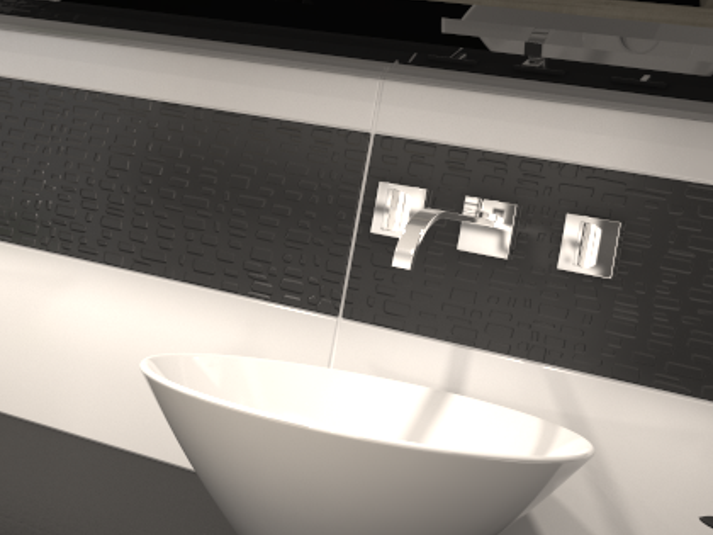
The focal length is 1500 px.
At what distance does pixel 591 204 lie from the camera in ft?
6.80

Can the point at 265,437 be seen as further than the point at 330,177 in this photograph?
No

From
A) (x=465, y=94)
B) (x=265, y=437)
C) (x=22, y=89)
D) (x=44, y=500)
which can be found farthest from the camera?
(x=22, y=89)

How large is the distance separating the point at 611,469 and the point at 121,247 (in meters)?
0.86

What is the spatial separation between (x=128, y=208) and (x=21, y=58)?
0.35 m

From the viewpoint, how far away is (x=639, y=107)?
1994mm

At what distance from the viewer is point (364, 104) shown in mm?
2235

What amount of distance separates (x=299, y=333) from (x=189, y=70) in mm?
464

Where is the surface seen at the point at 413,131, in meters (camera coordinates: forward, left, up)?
(2.20, -0.08, 0.20)

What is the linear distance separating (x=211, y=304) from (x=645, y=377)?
27.1 inches

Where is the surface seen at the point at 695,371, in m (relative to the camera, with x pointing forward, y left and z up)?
(2.00, -0.44, -0.13)

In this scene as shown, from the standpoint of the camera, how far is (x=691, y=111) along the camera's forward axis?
194cm

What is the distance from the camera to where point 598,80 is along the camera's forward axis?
1937 mm

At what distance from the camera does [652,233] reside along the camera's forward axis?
2.03 metres

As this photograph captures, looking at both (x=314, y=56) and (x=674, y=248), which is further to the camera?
(x=314, y=56)

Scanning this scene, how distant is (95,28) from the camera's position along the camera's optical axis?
7.67 ft

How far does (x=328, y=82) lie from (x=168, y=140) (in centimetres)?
30

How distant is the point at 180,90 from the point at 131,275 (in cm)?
31

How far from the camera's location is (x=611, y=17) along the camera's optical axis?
1844mm

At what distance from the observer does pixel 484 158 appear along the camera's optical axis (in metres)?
2.14

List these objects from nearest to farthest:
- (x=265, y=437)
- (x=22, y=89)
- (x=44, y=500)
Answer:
(x=265, y=437) → (x=44, y=500) → (x=22, y=89)

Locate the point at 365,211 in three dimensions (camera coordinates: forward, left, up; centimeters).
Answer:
(223, -1, 8)

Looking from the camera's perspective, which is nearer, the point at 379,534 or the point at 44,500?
the point at 379,534
